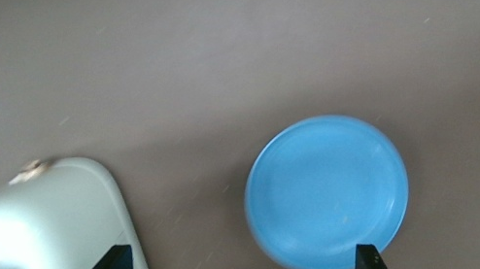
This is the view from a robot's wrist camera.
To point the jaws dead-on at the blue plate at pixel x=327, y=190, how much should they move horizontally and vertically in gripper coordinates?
Shift 8.4 cm to the right and 6.7 cm down.
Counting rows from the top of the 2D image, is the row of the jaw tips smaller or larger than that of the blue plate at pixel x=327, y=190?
The row number is larger for the jaw tips.
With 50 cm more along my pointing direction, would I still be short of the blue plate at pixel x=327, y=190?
no
